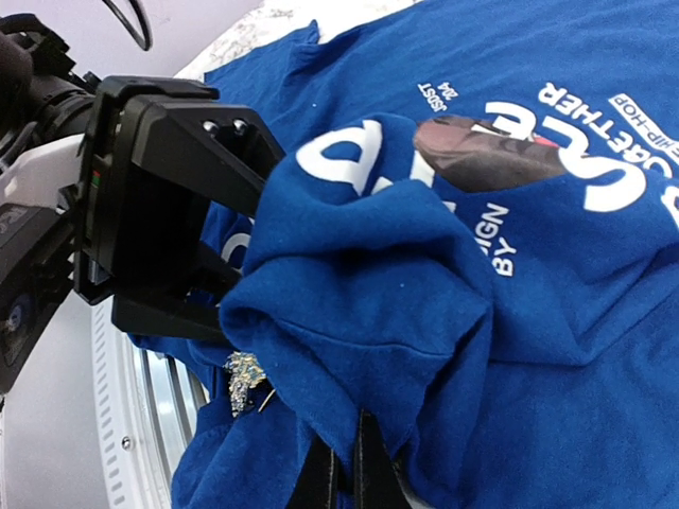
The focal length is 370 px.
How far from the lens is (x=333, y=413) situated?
81mm

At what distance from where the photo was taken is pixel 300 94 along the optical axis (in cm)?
26.9

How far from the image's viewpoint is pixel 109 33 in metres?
0.494

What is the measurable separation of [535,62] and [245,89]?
0.267 meters

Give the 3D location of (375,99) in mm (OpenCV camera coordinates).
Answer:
(29, -99, 223)

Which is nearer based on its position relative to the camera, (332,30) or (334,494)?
(334,494)

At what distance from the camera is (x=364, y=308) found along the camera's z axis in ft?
0.290

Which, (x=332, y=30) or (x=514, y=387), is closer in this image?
(x=514, y=387)

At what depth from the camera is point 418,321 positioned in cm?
8.8

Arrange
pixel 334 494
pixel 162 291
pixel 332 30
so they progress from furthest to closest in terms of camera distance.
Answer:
pixel 332 30
pixel 162 291
pixel 334 494

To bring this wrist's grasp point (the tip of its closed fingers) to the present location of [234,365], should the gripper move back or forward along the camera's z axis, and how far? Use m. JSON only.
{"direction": "forward", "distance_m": 0.040}

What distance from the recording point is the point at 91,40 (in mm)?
491

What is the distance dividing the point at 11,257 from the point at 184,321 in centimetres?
7.6

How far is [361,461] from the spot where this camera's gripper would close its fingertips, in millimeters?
25

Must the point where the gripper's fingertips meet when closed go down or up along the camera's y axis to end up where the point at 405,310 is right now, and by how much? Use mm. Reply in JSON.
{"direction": "up", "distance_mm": 37}

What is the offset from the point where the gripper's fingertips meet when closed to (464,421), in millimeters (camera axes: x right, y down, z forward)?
(41, 1, 8)

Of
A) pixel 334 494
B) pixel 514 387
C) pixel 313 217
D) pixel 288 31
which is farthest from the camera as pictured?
pixel 288 31

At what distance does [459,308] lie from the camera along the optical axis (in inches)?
3.60

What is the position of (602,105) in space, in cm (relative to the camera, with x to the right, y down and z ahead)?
(13.6, -7.3, 13.8)

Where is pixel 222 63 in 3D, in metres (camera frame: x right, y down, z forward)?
(-0.145, -0.252, 0.430)

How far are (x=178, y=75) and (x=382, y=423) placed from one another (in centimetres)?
61.9

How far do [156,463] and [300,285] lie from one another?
0.627ft

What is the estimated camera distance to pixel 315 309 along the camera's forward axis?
85 mm

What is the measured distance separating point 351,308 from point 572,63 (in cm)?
19.2

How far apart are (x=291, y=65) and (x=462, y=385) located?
27.0 centimetres

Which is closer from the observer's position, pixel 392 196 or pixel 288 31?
pixel 392 196

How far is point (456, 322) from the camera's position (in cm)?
9.0
